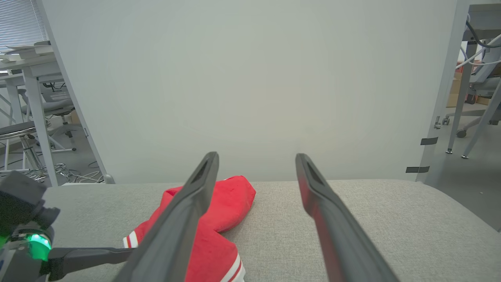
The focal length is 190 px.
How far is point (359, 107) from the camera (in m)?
0.53
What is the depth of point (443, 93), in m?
0.48
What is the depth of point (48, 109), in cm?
199.0
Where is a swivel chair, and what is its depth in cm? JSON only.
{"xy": [58, 105], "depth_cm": 203.0}
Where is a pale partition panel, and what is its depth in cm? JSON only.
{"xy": [250, 90], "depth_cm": 57.0}
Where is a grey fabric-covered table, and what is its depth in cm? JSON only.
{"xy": [372, 203], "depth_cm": 34.8}
